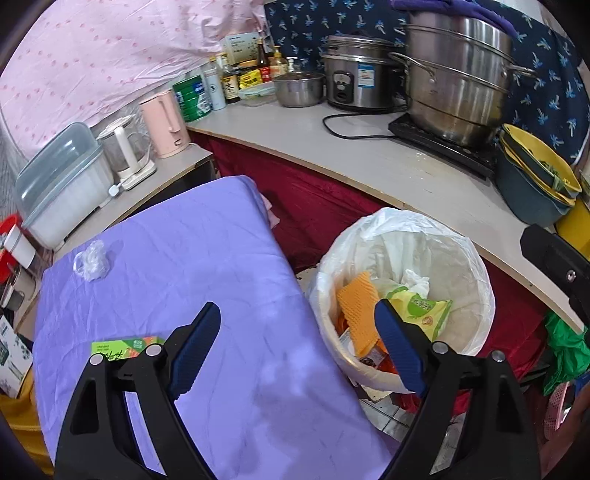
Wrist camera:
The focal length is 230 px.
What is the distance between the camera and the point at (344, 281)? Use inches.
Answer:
13.5 in
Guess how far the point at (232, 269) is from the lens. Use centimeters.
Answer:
33.5 cm
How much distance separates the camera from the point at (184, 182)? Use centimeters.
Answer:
63.9 cm
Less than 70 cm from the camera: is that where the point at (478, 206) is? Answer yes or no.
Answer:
yes
